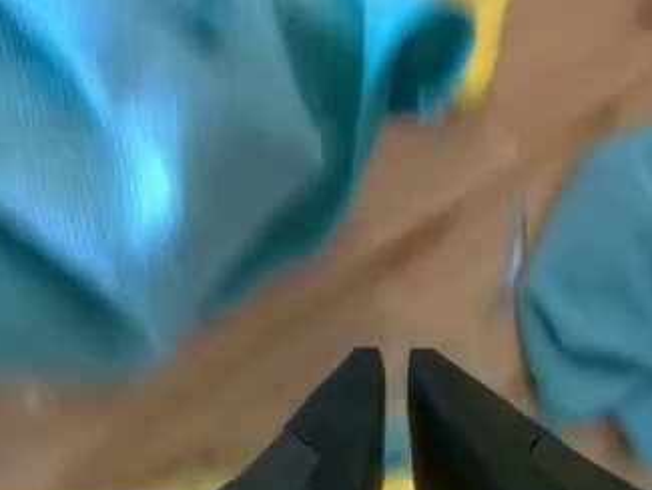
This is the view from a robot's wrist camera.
[request] what depth is the spot at pixel column 231, row 310 at
No need to be exact.
[reply] approx. 11in
[request] Of the spot at pixel column 199, row 434 and the spot at pixel column 231, row 111, which has the smaller depth?
[reply] the spot at pixel column 231, row 111
[request] Estimate the camera's range to the spot at pixel column 189, row 207. No need to be exact.
[reply] approx. 6in
[request] between the spot at pixel column 536, row 380 and the spot at pixel column 159, row 207 which is further from camera
[reply] the spot at pixel column 536, row 380
[request] Need depth of the spot at pixel column 494, row 235 from the camera. No need to be exact.
[reply] approx. 13in
[request] In three-dimensional space, how far apart are the spot at pixel column 494, row 235 and the spot at pixel column 536, row 380? No need to be exact.
[reply] approx. 3in
[request] How much is the distance from the spot at pixel column 199, row 434 to the spot at pixel column 231, row 310? No need to be exact.
[reply] approx. 2in
